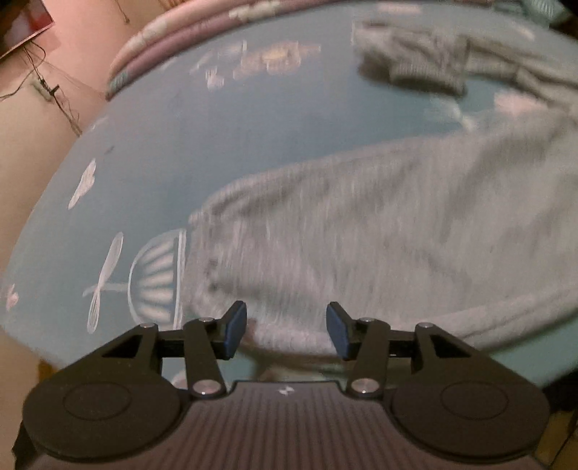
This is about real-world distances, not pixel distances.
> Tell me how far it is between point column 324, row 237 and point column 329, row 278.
0.030 m.
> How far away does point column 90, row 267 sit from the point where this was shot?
0.292 m.
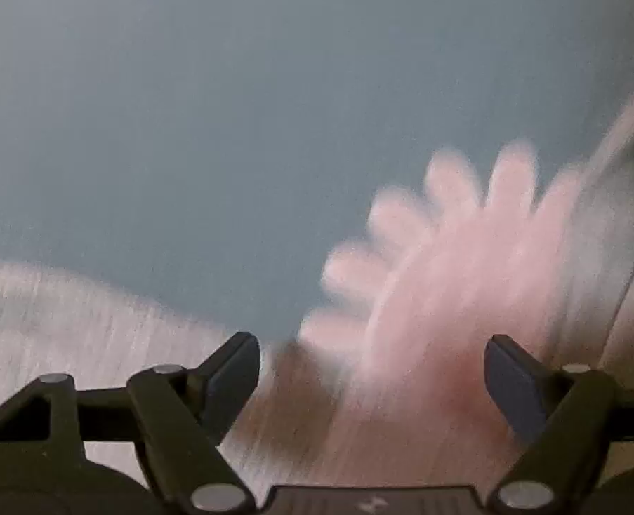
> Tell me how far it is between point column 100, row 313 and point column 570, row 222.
0.218 m.
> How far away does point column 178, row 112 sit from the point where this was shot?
0.256 m.
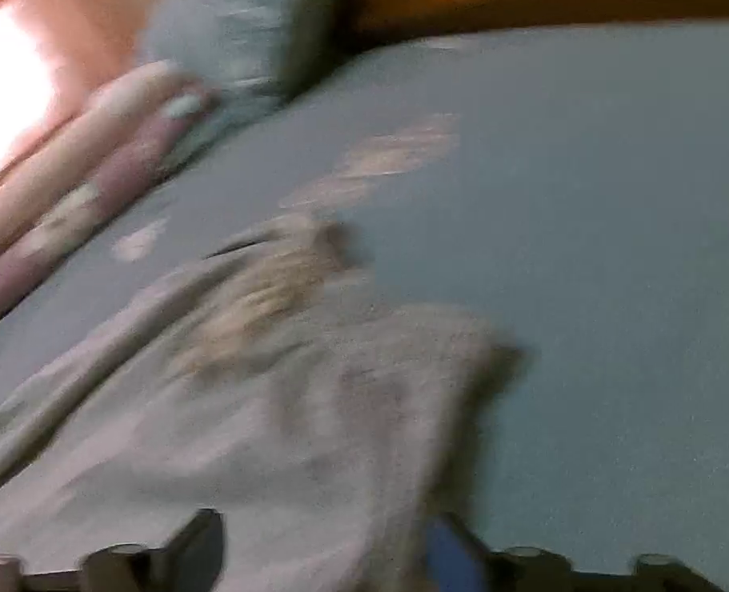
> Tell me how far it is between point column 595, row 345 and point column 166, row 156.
0.947 m.
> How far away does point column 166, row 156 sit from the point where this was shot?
1.010 m.
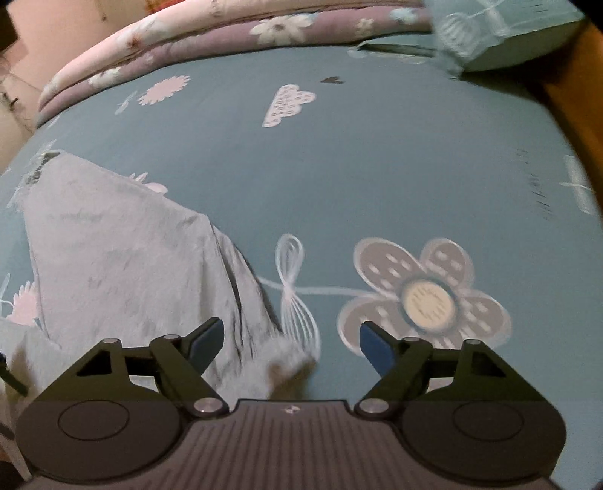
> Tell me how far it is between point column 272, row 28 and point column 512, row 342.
0.805 m.
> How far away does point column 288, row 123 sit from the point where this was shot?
0.393 m.
